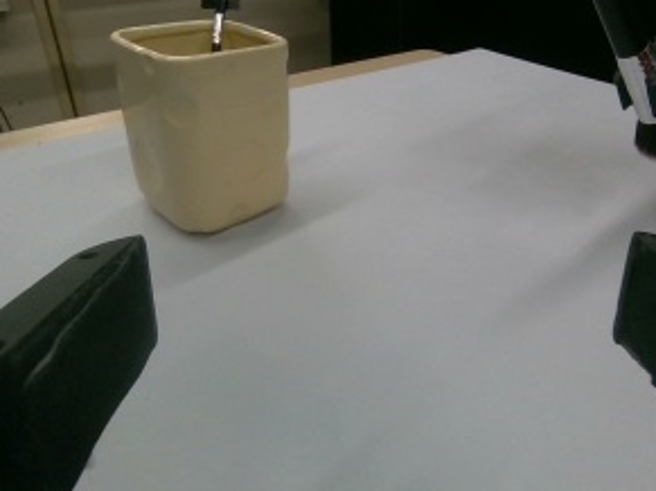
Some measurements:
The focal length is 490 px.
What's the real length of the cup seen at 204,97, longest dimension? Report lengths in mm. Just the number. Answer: 135
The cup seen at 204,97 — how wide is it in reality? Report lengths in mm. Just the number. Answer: 93
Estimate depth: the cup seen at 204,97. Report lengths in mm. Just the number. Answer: 250
